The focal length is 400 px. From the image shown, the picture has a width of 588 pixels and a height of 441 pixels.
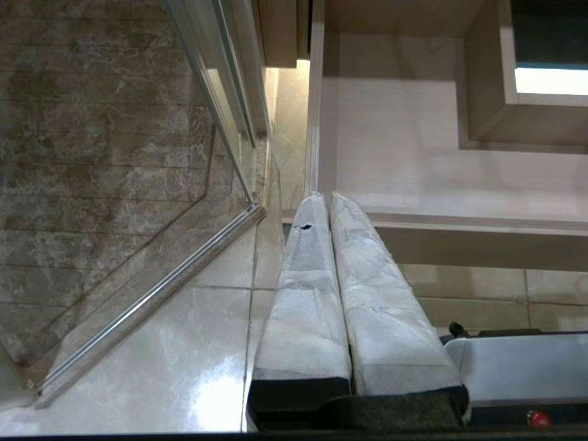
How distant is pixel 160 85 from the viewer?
3.153ft

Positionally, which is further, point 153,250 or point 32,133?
point 32,133

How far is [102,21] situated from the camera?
3.360 ft

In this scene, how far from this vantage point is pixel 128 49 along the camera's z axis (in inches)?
39.19

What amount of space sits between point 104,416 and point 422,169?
0.760 meters

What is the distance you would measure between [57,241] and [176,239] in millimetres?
258

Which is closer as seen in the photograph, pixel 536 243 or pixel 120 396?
pixel 536 243

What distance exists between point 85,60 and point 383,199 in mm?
840

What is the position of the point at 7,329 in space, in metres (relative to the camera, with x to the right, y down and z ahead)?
(-0.598, 0.227, 0.817)

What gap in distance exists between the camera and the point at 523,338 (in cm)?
58.3

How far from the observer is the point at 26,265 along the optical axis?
33.17 inches

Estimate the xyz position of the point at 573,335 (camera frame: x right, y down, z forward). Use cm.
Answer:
(41.2, 17.1, 58.3)

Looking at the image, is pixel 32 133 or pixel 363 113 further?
pixel 32 133

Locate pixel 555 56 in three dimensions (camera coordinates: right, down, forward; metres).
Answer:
(0.478, -0.300, 0.732)

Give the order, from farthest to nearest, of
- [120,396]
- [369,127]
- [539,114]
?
[120,396] > [369,127] > [539,114]

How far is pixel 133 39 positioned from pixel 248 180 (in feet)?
1.737

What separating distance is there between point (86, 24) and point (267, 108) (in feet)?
1.956

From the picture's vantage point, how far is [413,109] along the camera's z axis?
66.4 centimetres

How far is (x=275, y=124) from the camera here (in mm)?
947

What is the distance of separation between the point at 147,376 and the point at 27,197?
483 millimetres

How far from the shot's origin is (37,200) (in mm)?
881

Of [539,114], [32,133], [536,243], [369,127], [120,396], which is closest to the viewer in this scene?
[536,243]

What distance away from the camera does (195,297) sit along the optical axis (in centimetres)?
83.6
